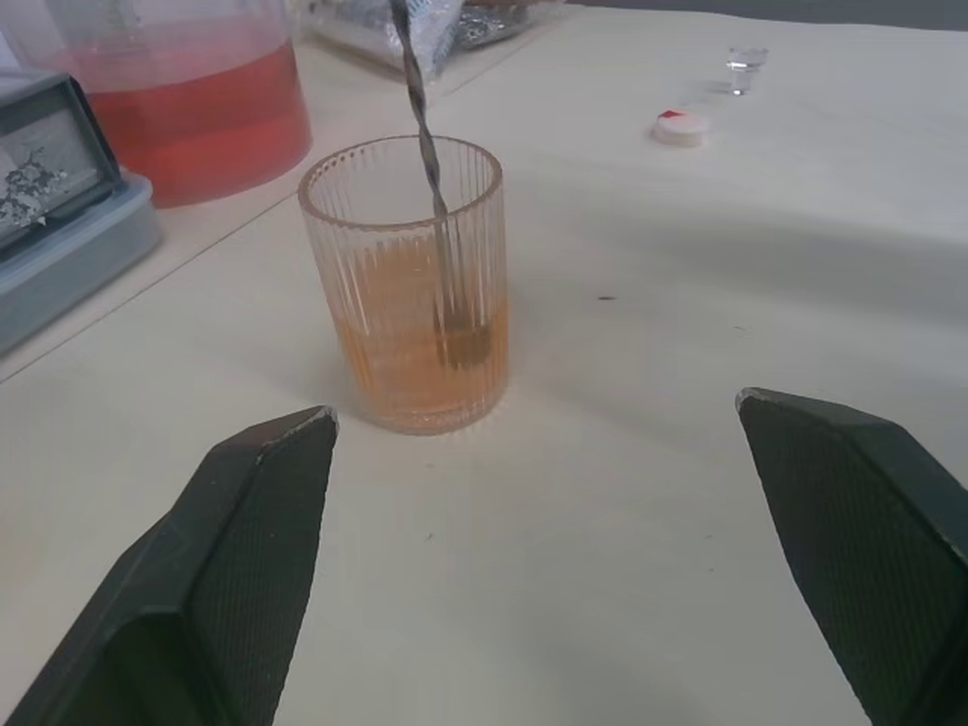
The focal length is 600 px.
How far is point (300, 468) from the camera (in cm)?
8.4
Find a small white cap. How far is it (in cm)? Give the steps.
Position in the image: (676, 127)
Opposite edges: (656, 125), (708, 131)
Span in the image = sqrt((708 - 656)^2 + (131 - 125)^2) = 52 px
Actual span ≈ 3.6 cm
Depth = focal length * actual span / span in the image = 600 * 3.6 / 52 = 41.5 cm
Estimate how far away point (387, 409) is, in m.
0.24
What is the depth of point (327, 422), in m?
0.09
